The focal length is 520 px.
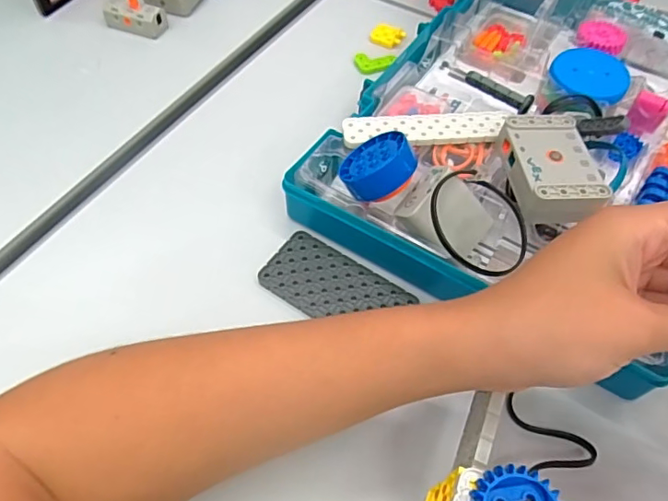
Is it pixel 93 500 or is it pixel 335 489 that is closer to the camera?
pixel 93 500

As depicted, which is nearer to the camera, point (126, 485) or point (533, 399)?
point (126, 485)

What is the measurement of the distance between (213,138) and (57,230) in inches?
5.39

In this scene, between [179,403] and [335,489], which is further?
[335,489]

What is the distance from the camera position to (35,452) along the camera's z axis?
21.5cm

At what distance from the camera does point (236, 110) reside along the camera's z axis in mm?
442

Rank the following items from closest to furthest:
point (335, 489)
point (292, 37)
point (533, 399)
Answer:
point (335, 489)
point (533, 399)
point (292, 37)

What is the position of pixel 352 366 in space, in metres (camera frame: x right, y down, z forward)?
(0.008, 0.049, 0.222)

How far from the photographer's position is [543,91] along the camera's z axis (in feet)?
1.369

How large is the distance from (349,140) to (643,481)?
274 mm

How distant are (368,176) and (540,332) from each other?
0.155 meters

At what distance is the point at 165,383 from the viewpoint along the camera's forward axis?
22.5 cm

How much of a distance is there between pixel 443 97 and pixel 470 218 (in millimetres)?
161

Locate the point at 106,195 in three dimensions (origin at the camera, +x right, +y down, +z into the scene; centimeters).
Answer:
(-17.1, -4.1, 39.2)

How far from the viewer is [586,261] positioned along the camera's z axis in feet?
0.680

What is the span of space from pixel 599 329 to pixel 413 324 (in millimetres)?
71

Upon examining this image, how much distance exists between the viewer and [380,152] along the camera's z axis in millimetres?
335

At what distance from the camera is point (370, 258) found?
37.7cm

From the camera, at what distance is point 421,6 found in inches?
21.24

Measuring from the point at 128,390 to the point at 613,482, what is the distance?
267 mm

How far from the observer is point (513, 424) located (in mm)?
306

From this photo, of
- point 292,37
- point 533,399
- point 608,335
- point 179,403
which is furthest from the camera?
point 292,37

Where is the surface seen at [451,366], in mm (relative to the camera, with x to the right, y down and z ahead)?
(49, 48, 218)
